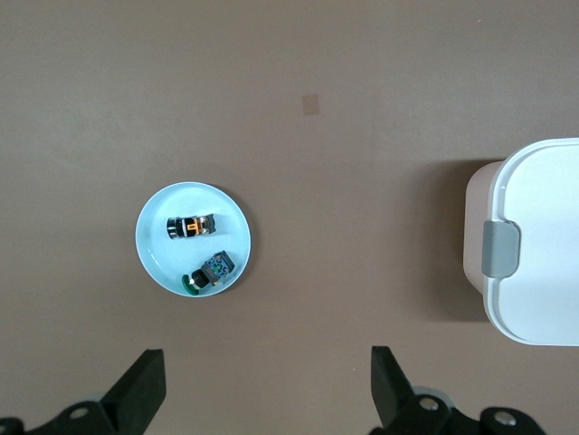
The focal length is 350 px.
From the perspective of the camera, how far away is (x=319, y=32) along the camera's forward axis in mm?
510

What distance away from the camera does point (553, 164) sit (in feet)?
1.221

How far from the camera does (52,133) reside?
559 mm

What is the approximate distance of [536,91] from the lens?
50.2cm

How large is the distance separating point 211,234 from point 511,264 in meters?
0.416

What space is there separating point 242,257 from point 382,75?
34.8cm

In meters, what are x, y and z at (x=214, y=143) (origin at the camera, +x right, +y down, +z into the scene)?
(-0.121, -0.121, 0.545)

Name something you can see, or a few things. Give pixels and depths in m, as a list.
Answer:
- green-part switch (209, 273): 0.544 m
- brown table (317, 181): 0.544 m
- plate (155, 255): 0.573 m
- orange switch (192, 226): 0.529 m

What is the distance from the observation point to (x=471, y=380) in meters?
0.574

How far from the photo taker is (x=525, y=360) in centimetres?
56.2

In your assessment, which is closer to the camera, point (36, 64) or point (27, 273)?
point (36, 64)

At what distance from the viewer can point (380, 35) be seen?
50.5 centimetres

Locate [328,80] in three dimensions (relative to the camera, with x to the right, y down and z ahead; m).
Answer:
(0.054, -0.210, 0.519)

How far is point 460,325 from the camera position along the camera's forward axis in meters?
0.562

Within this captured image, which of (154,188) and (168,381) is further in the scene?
(168,381)

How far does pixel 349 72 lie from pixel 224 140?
0.702ft

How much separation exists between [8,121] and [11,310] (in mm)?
322

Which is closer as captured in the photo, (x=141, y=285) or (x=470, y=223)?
(x=470, y=223)
